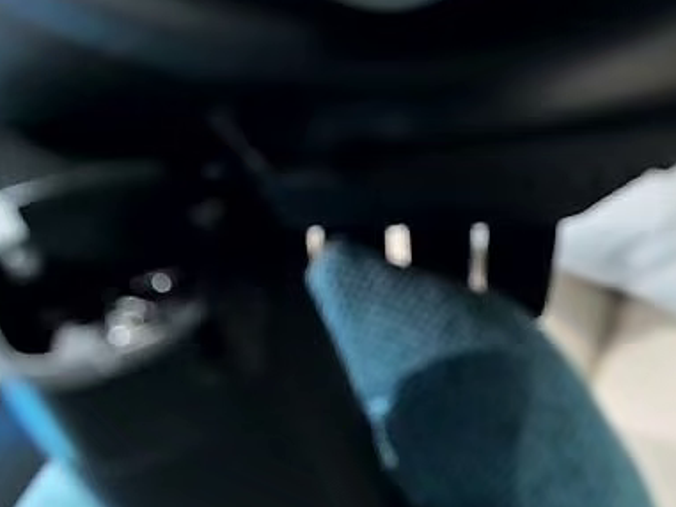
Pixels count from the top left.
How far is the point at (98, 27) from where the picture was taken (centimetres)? 5.3 centimetres
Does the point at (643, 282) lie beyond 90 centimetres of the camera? No
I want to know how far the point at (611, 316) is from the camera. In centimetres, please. 57.5 centimetres
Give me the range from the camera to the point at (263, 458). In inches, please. 2.4 inches
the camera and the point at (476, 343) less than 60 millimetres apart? No
